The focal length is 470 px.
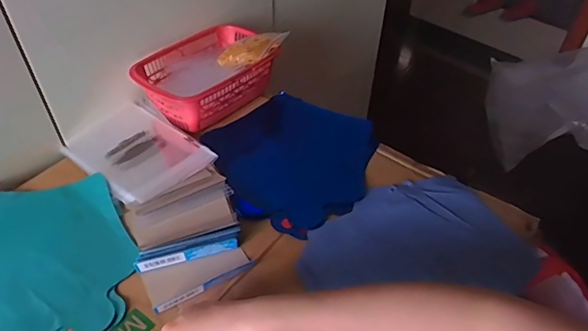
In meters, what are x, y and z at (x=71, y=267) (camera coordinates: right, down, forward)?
(-0.255, 0.117, 0.540)

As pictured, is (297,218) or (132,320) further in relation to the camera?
(297,218)

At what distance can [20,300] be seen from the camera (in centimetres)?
51.1

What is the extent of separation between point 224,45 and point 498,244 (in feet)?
1.784

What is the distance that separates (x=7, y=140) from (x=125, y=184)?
6.54 inches

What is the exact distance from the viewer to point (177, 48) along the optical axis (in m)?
0.772

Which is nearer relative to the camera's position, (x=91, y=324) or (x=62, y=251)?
(x=91, y=324)

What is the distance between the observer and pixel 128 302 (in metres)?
0.514

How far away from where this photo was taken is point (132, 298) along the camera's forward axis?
0.517 meters

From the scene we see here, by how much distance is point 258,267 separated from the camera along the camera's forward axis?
0.547 meters

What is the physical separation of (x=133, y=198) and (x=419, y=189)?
0.382 meters

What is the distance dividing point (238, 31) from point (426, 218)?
1.469 ft

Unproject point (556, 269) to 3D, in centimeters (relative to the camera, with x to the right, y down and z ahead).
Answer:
(46.1, 18.2, 82.9)

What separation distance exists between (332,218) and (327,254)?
6.2 cm

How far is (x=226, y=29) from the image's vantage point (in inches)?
32.28

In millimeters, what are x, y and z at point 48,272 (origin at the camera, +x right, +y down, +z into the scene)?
(-279, 122, 537)

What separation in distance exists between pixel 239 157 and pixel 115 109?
23.6 centimetres

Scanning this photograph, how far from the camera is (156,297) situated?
513mm

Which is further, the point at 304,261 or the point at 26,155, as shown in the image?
the point at 26,155

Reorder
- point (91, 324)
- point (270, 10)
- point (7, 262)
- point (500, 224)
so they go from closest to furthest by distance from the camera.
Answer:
1. point (91, 324)
2. point (7, 262)
3. point (500, 224)
4. point (270, 10)

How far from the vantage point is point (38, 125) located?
649 mm

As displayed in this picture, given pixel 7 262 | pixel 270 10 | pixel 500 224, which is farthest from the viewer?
pixel 270 10

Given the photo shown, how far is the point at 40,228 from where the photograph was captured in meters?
0.582
